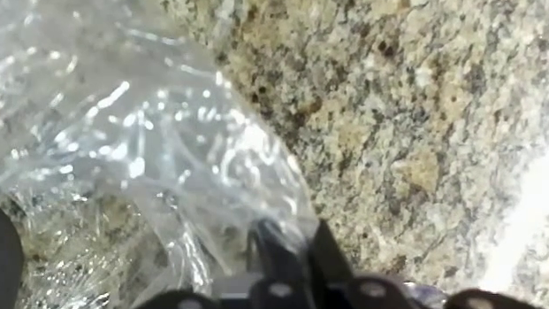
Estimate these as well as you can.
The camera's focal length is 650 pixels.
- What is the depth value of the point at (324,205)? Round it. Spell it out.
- Thirty-five centimetres.
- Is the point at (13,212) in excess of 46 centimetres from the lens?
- No.
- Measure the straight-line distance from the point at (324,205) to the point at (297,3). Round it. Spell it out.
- Eleven centimetres.
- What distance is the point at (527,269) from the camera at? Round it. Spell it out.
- Forty centimetres.
